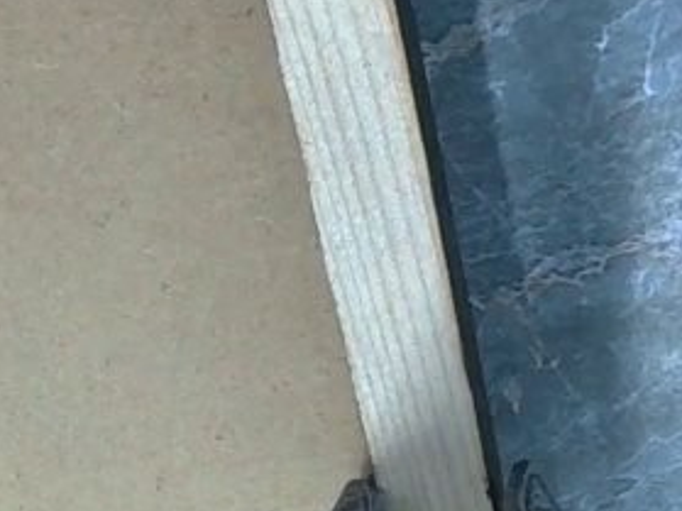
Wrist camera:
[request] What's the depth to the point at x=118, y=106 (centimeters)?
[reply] I'd estimate 15 cm.
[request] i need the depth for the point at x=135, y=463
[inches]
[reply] Looks like 6 in.
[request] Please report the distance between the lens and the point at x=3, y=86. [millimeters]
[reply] I'd say 149 mm.
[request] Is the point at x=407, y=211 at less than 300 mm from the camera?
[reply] Yes
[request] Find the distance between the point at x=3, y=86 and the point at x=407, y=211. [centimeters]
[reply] Roughly 6 cm.
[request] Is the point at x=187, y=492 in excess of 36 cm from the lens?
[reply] No
